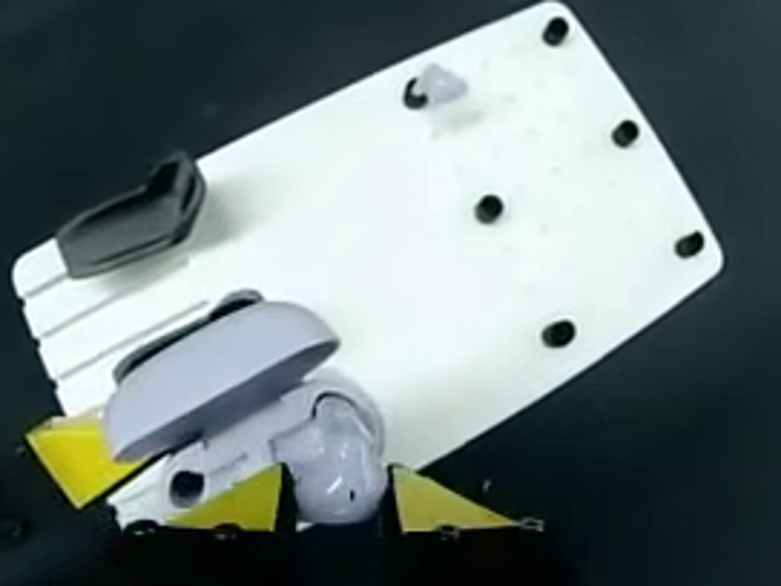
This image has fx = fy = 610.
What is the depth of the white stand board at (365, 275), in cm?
26.0
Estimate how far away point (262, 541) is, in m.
0.083
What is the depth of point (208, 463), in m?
0.100
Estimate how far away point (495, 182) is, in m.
0.257
